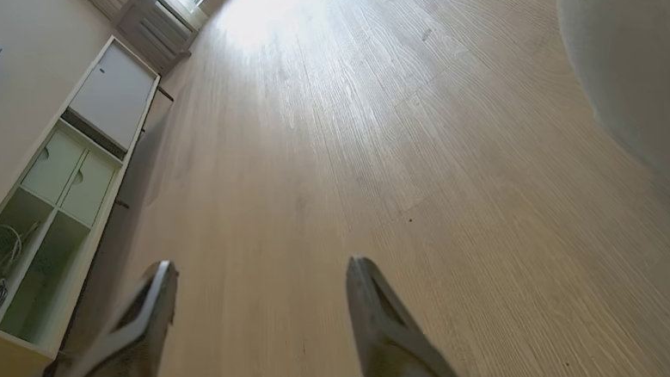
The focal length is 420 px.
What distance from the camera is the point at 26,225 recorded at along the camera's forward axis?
137.1 cm

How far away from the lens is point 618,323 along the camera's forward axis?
0.498m

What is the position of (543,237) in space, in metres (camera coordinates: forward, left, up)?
(0.607, -0.267, -0.065)

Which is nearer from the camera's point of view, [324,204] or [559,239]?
[559,239]

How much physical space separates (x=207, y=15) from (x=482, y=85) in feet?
10.144

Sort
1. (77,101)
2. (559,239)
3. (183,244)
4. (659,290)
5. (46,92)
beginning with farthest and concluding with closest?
(46,92), (77,101), (183,244), (559,239), (659,290)

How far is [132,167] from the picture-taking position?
2351 millimetres

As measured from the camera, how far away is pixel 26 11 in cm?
235.4

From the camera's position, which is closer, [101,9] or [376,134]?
[376,134]

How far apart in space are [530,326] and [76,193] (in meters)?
1.546

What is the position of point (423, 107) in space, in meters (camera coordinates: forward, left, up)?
(0.931, -0.177, 0.167)

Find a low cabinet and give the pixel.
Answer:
(44, 237)

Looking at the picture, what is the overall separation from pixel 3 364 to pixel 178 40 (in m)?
2.664

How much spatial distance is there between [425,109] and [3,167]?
5.902 feet

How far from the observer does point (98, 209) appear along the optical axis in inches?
60.63

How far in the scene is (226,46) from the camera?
2441 millimetres

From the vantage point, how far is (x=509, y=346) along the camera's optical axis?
1.804 feet

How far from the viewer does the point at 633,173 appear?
1.916ft
